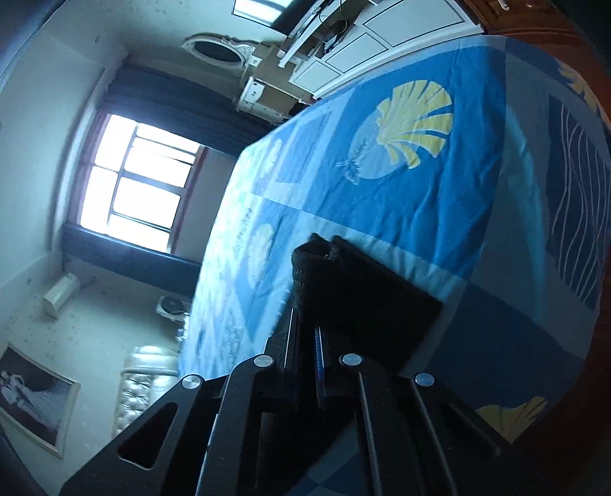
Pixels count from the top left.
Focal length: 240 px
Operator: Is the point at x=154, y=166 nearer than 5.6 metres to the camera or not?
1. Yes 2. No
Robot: 1. Yes
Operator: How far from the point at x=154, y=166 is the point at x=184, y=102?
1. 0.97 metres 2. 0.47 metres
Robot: 1. 0.97 metres
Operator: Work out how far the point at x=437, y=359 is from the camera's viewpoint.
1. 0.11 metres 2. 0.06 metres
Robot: 1. 0.11 metres
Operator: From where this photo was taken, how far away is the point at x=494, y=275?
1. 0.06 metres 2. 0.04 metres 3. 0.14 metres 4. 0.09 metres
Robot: 4. 0.09 metres
